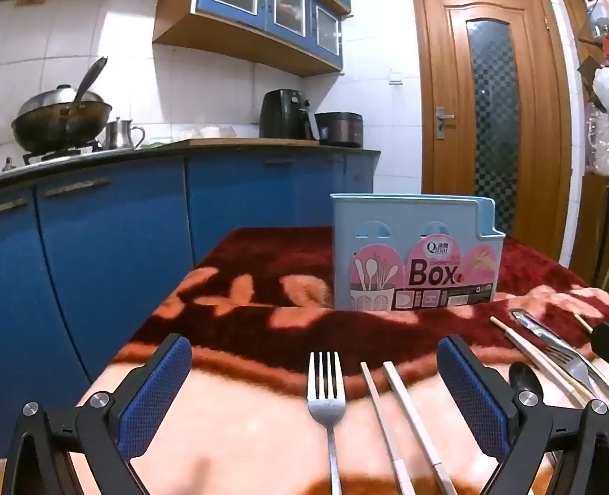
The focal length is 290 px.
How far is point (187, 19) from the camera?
75.5 cm

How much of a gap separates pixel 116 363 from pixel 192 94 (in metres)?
1.272

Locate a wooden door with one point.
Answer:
(494, 117)

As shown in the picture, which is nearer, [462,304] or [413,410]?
[413,410]

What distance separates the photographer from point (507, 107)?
112.7 cm

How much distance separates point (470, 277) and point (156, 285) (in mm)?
658

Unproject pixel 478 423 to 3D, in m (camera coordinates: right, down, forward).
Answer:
(0.050, 0.052, 0.063)

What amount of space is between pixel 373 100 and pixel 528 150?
933 mm

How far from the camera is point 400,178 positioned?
5.200ft

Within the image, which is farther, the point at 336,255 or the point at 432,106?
the point at 432,106

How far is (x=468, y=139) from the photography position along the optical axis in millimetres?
1305

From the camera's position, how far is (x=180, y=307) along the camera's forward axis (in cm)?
28.1

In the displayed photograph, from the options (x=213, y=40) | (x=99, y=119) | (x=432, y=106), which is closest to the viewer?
(x=99, y=119)

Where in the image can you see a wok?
(61, 117)

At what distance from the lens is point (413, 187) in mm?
1557

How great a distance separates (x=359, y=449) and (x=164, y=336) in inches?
7.45

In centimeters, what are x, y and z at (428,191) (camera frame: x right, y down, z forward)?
(69.0, -31.5, 150.4)

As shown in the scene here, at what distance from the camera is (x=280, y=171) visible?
97.2cm

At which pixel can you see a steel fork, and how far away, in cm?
(327, 406), 16.1 cm

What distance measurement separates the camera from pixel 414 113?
1.429 meters
